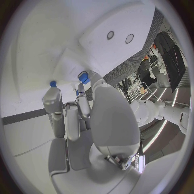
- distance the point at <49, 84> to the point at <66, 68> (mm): 53
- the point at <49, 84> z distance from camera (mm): 93
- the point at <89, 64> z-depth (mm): 107
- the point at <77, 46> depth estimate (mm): 64
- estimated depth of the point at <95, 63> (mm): 113
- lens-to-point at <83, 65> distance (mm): 101
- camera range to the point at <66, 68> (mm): 85
